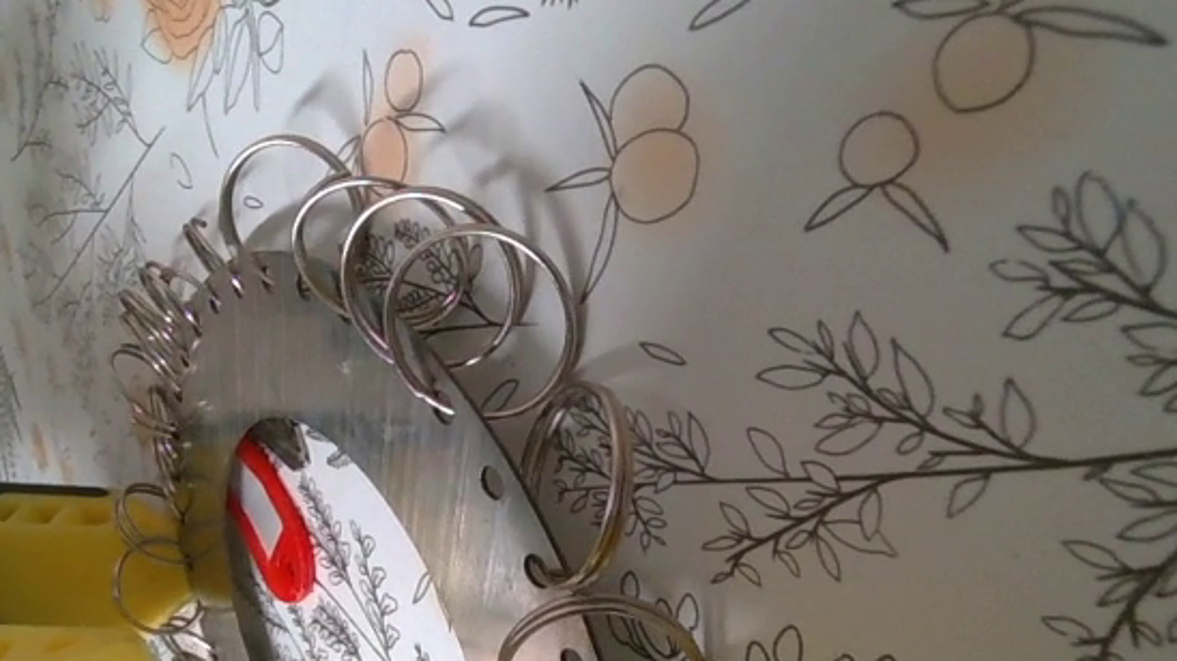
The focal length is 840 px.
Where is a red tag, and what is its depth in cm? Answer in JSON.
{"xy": [267, 520], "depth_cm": 16.8}
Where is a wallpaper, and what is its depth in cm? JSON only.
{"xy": [840, 162], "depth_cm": 6.9}
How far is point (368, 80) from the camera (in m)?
0.117
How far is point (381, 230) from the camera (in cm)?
12.1
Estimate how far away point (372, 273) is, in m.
0.125
